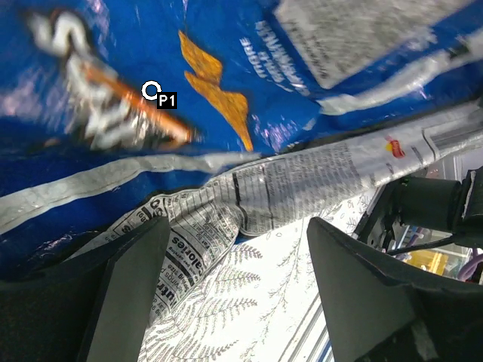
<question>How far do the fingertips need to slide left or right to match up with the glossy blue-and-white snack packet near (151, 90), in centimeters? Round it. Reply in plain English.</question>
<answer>Looks like 4 cm to the left.</answer>
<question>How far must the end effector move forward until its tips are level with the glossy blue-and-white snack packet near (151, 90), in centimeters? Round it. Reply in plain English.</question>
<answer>Around 4 cm to go.</answer>
